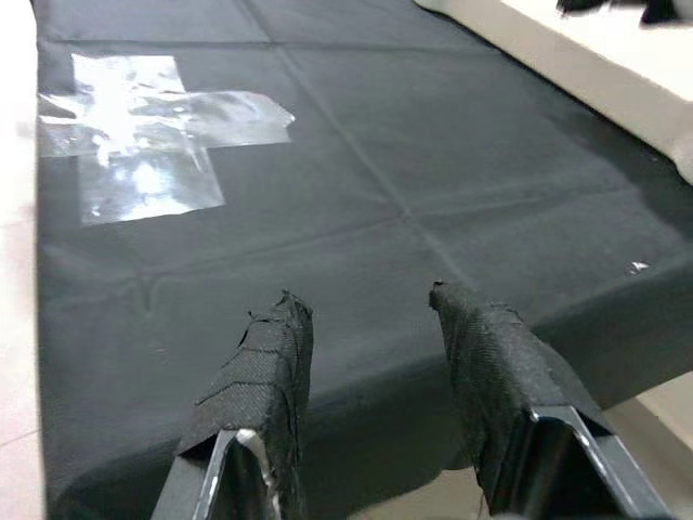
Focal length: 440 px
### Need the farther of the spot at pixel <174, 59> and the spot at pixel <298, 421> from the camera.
the spot at pixel <174, 59>

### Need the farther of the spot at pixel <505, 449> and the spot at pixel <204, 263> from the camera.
the spot at pixel <204, 263>

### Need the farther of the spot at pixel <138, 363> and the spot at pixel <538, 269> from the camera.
the spot at pixel <538, 269>

